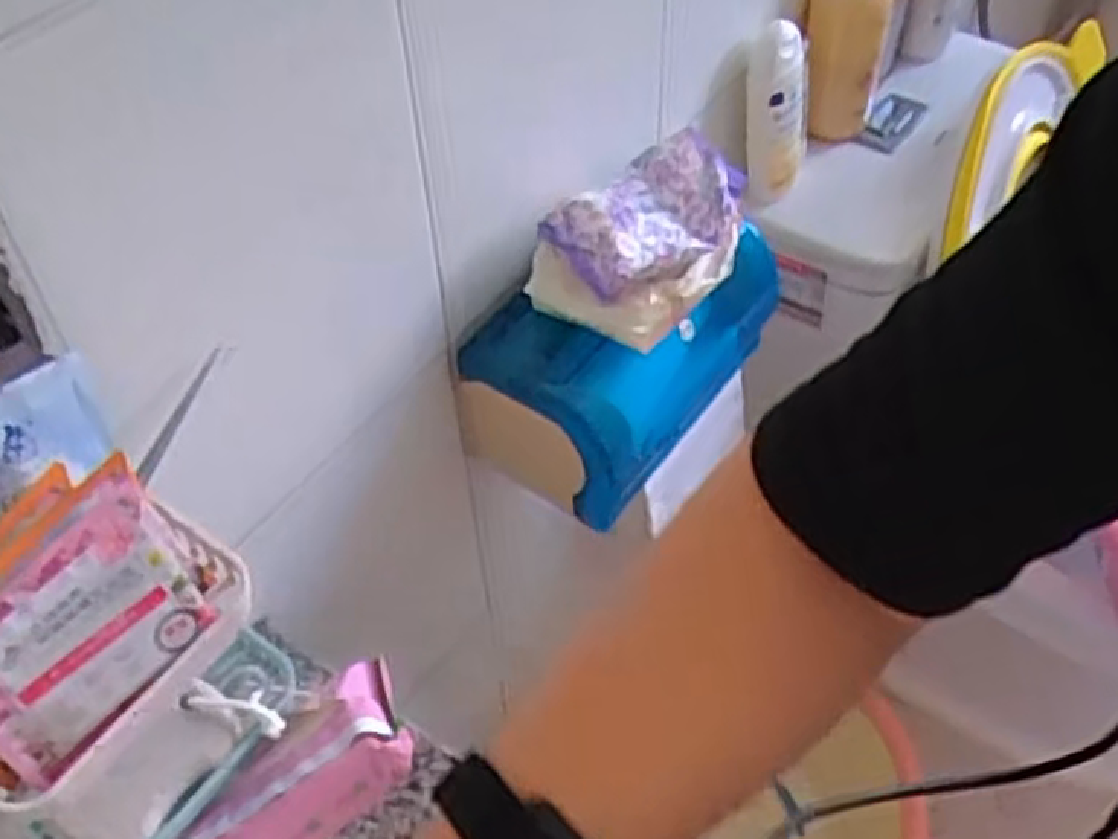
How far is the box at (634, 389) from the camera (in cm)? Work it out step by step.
Endpoints: (750, 222), (533, 491)
Real size ≈ 25.1 cm
Apparent size = √((750 − 533)² + (491 − 222)²) = 346 px
Focal length ≈ 1160 px
Distance = focal length × real size ÷ apparent size = 1160 × 25.1 ÷ 346 = 84.2 cm
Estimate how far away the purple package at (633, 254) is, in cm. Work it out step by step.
Endpoints: (535, 307), (719, 154)
Real size ≈ 15.8 cm
Apparent size = √((719 − 535)² + (307 − 154)²) = 239 px
Distance = focal length × real size ÷ apparent size = 1160 × 15.8 ÷ 239 = 76.7 cm
